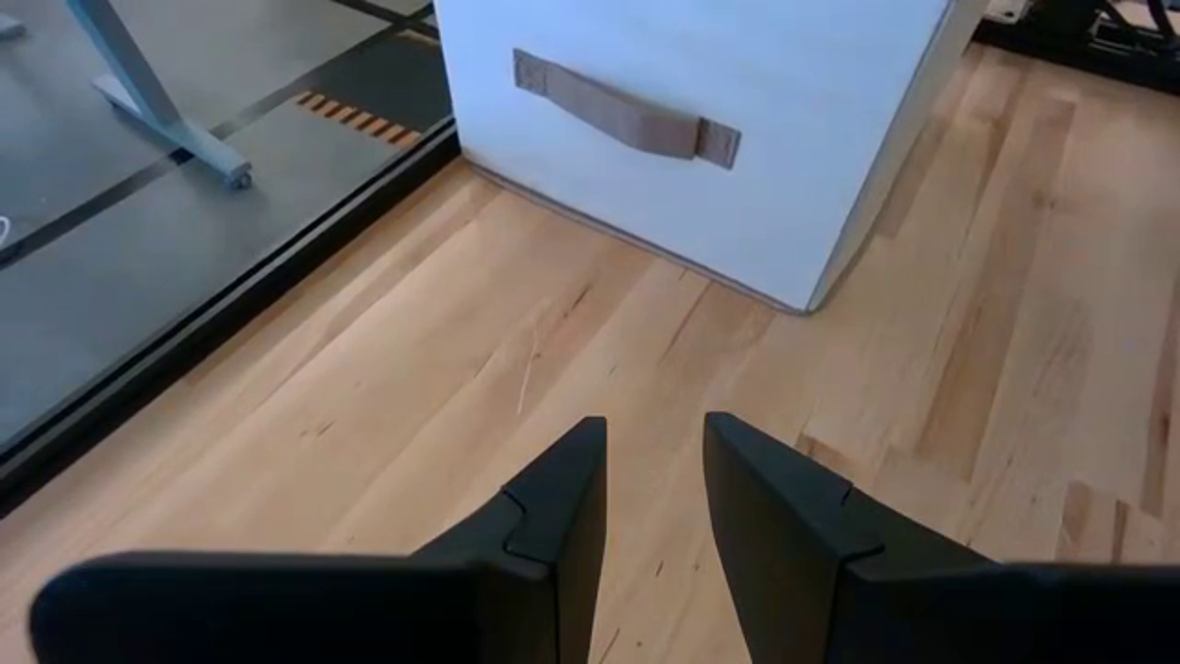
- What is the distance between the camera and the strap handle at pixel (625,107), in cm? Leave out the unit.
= 32.7
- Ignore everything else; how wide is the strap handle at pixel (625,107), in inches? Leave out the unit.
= 1.0
